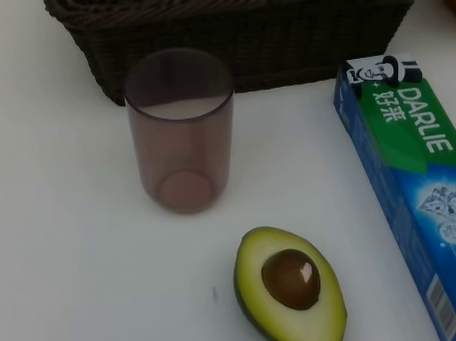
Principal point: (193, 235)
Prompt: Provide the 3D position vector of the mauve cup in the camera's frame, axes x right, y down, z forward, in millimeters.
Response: (-10, -92, 383)

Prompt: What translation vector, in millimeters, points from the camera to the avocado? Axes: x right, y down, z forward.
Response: (53, 28, 346)

